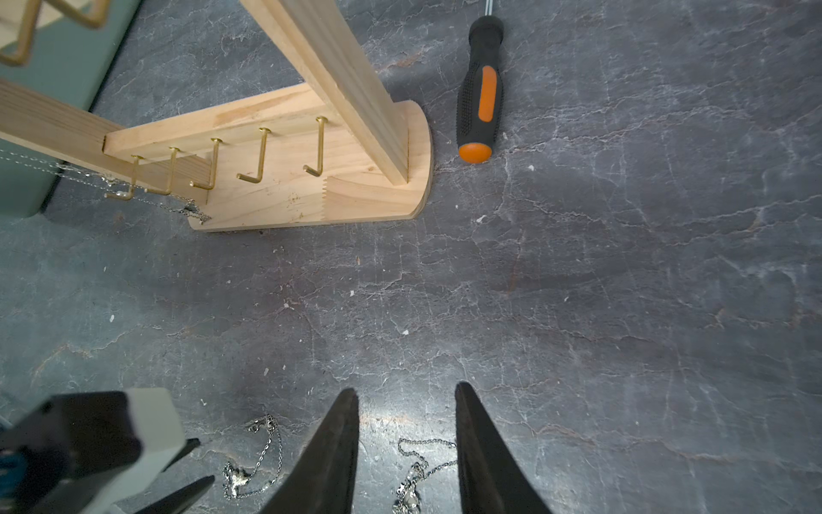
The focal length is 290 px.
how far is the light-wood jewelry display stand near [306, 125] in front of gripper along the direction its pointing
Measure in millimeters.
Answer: 122 millimeters
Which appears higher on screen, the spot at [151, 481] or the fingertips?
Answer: the fingertips
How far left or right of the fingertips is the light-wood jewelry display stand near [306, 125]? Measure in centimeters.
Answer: left: 6.0 centimeters
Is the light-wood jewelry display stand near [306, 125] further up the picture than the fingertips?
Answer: yes
